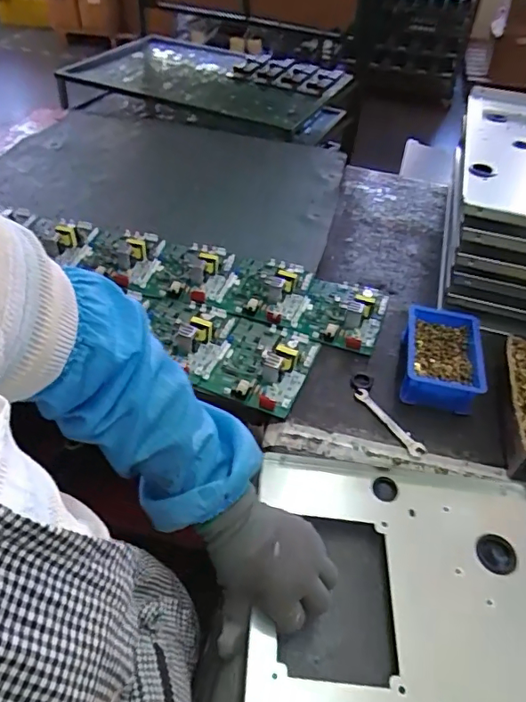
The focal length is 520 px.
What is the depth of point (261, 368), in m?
0.717
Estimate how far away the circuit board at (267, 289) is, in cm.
85.6
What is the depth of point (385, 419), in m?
0.685
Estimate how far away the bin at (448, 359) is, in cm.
74.2
